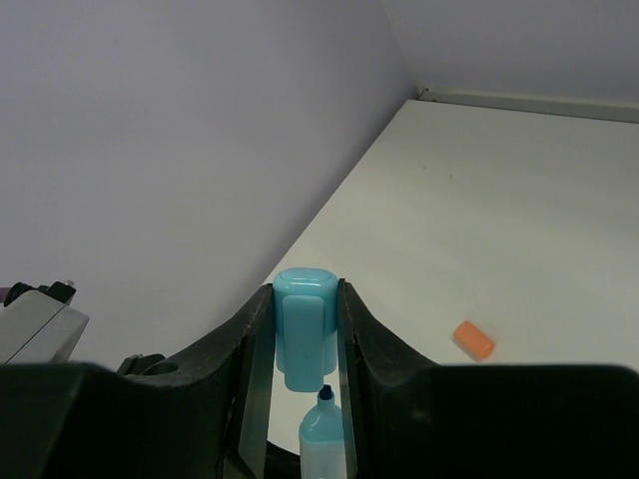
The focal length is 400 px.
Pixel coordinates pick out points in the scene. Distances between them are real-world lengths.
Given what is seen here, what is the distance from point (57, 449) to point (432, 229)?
0.530 m

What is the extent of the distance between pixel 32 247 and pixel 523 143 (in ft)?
2.062

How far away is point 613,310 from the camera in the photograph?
0.371 meters

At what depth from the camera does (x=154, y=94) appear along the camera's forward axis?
0.474m

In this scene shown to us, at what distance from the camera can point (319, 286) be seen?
0.439 ft

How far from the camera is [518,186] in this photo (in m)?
0.497

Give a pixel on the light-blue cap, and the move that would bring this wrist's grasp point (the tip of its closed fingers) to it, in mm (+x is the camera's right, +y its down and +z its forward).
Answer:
(305, 344), offset (-1, 17, -11)

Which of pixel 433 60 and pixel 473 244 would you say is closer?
pixel 473 244

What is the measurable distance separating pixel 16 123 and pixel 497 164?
57.1 cm

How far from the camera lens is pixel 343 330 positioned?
3.93 inches

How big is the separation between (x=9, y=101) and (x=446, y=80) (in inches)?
23.66

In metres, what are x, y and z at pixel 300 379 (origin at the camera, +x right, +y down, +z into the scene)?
(-0.008, 0.050, 0.144)

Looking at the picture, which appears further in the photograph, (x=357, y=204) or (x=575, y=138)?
(x=357, y=204)

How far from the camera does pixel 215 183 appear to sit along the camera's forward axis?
1.843 ft

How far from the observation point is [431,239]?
52.2cm

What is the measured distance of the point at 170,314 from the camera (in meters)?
0.589

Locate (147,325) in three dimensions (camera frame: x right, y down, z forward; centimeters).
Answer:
(-25.4, 12.2, 57.3)
